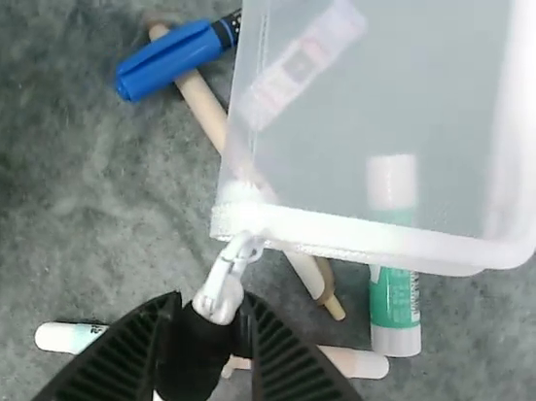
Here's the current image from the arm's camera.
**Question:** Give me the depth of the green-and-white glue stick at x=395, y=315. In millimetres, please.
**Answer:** 178 millimetres

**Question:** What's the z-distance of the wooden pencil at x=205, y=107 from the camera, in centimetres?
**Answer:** 17.7 centimetres

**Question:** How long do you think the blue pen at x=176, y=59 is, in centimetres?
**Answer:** 5.7 centimetres

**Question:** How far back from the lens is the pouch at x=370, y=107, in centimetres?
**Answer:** 18.4 centimetres

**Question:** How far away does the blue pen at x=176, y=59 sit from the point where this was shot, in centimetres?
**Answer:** 17.3 centimetres

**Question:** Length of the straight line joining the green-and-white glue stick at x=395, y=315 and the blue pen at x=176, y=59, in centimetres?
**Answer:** 13.5 centimetres

